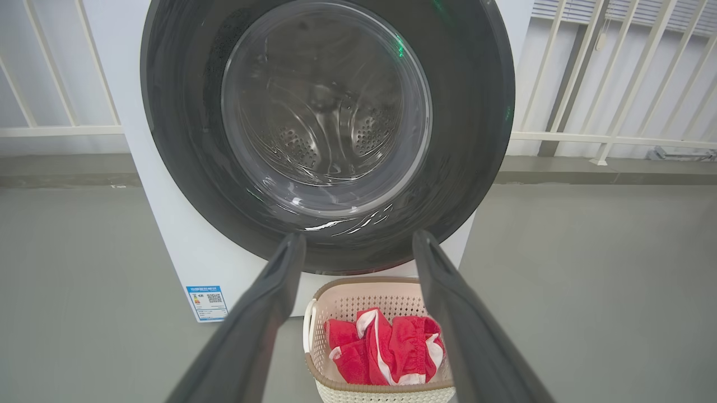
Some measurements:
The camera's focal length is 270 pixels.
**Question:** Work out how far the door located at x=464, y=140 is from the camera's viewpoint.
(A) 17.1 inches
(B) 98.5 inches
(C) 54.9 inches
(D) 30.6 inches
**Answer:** A

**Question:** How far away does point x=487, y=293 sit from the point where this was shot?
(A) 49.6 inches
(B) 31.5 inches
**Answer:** B

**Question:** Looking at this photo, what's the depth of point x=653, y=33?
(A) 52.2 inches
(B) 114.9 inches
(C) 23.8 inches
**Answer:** A

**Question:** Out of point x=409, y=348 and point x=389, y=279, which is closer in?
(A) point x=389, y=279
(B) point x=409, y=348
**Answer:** B

